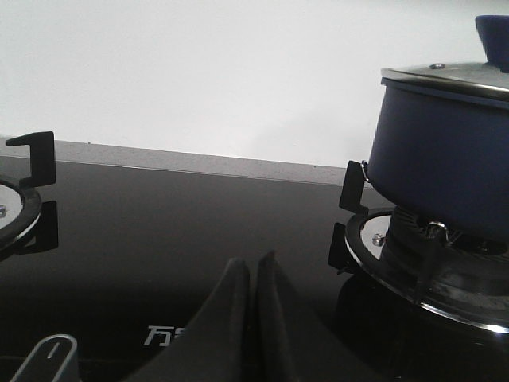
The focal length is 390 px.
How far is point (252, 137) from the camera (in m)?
0.560
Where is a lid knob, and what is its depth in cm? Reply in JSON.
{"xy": [491, 27], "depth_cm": 26.7}
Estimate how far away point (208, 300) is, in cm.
8.6
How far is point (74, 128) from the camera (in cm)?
53.7
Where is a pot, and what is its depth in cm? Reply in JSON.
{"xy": [439, 161], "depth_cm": 25.5}
